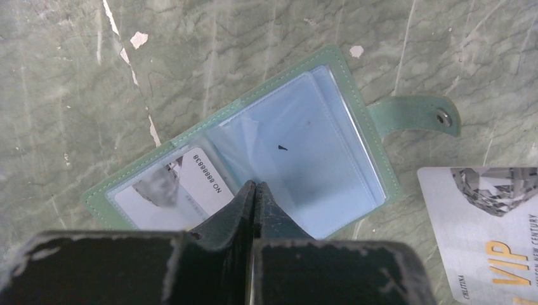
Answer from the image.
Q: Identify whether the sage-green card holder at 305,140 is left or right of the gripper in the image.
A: right
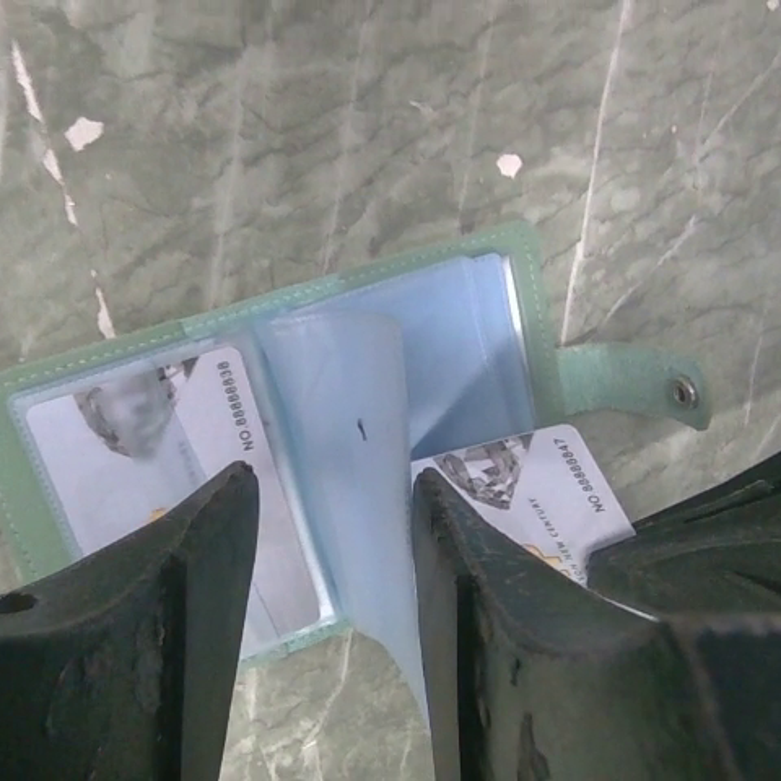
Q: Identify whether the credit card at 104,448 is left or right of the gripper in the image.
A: left
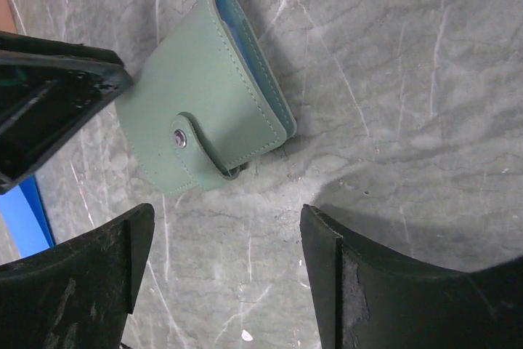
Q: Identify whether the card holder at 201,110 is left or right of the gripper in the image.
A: left
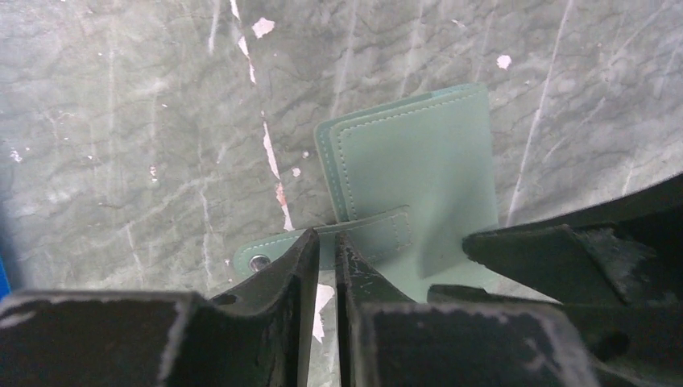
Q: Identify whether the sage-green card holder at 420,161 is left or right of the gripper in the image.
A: right
